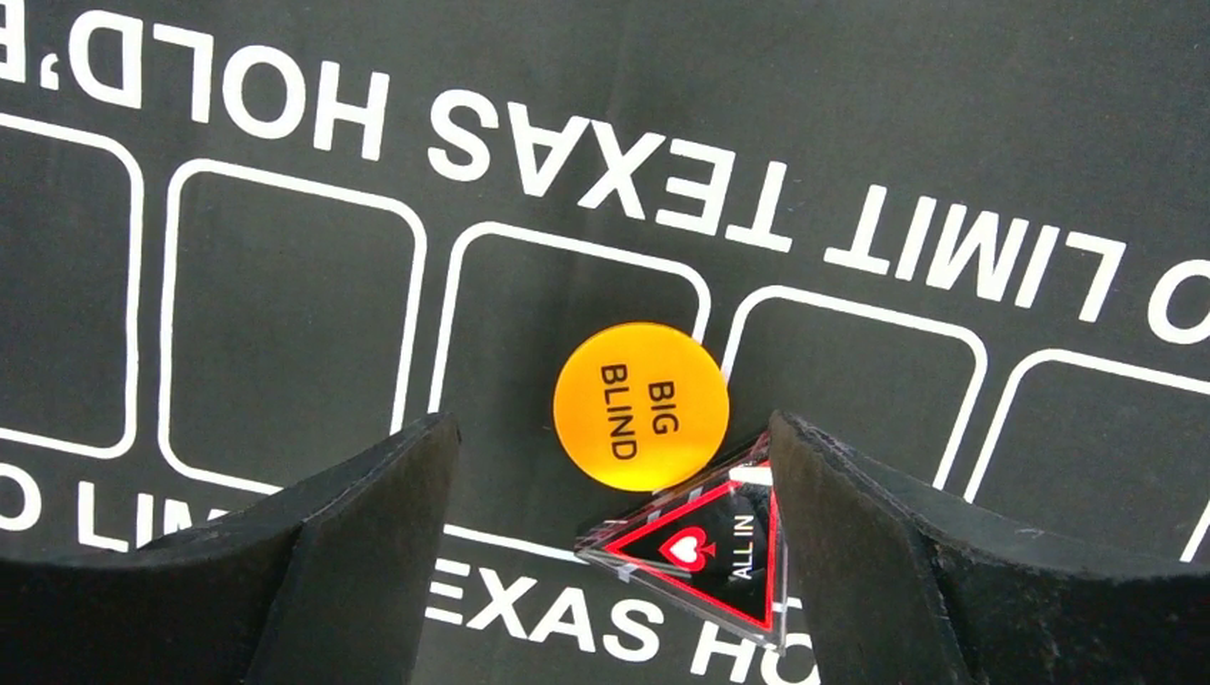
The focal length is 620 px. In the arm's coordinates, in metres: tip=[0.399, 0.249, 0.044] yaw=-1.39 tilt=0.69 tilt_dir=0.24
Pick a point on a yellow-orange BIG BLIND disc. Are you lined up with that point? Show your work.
Yellow-orange BIG BLIND disc: pixel (641, 388)
Going straight down, the gripper lands at: (613, 432)
Error right in the image ≈ 0.007 m
Error up in the image ≈ 0.013 m
Image right, in the arm's axes = (cos(yaw), sin(yaw)) = (cos(-1.39), sin(-1.39)) = (0.180, -0.984)
Image up, in the arm's axes = (-sin(yaw), cos(yaw)) = (0.984, 0.180)
Move = error right × image right + error up × image up = 0.007 × (0.180, -0.984) + 0.013 × (0.984, 0.180) = (0.014, -0.005) m
New position = tip + move = (0.399, 0.249) + (0.014, -0.005) = (0.413, 0.244) m
Distance to move = √(0.014² + (-0.005)²) = 0.015 m
Lined up (within 0.02 m)? 0.015 < 0.02, so yes
